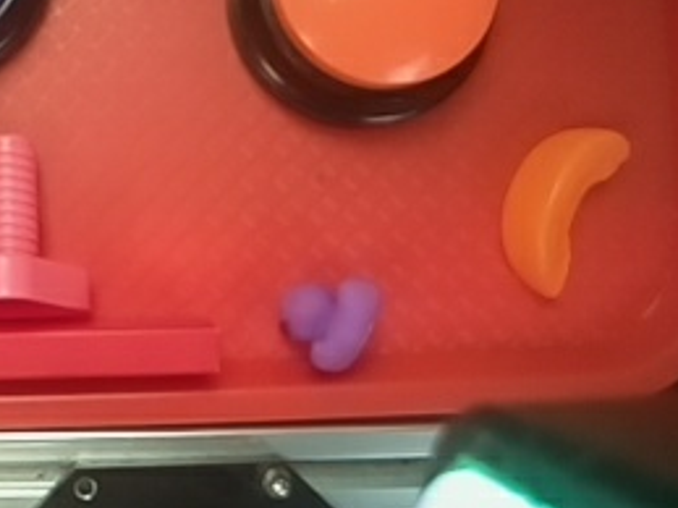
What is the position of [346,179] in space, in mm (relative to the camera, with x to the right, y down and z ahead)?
(3, -25, 306)

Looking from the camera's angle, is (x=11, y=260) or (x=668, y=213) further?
(x=668, y=213)

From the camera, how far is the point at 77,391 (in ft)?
0.889

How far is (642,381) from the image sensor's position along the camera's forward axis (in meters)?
0.321

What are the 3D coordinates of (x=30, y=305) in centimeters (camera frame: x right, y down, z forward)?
(-9.3, 1.6, 25.5)

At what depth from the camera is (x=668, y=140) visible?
338 millimetres

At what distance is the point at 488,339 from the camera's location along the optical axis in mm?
318

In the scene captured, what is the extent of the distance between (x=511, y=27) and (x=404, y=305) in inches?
4.12

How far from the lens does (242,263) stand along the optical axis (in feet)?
0.968

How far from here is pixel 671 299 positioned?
33.2 cm

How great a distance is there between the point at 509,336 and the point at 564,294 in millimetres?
24

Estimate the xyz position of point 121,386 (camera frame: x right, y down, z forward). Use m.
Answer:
(-0.068, 0.043, 0.276)

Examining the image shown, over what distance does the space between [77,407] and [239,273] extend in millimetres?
70

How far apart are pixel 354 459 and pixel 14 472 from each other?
4.46 inches

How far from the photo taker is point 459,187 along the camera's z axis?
1.040 ft

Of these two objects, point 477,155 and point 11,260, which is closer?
point 11,260

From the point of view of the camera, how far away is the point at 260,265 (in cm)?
29.7

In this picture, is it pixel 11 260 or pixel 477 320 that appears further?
pixel 477 320

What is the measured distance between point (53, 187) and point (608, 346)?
0.652ft

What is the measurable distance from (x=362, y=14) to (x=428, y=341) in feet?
0.370

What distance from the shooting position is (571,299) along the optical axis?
0.326 metres
